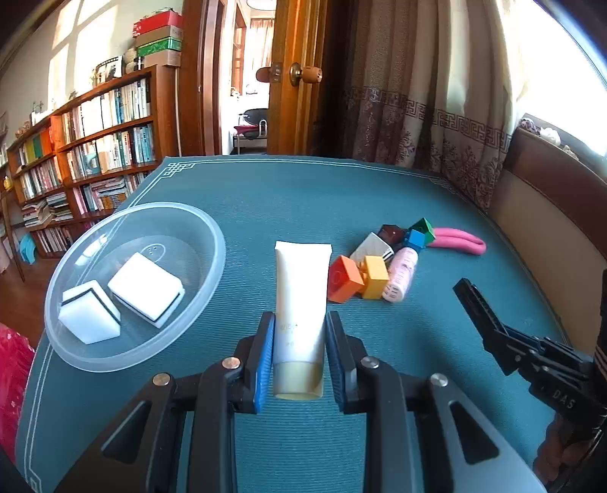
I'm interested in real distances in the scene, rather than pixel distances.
The segment joining point 252,372 and point 272,70 has a length of 0.619 m.
Seen from the camera, point 128,190 lies at a depth of 1.032 m.
In this image, the depth of point 384,106 is roughly 0.567 m.
Checking point 174,98 against point 252,372, the one with less depth is point 252,372.
Seen from the camera, point 235,373 lies at a depth of 0.073 m.
Along the camera's viewing axis, point 272,70 is 0.432 m out.
The distance between the lens and point 372,192 is 0.405 m.
Point 372,192 and point 128,190 sit about 1.305 m from each other.
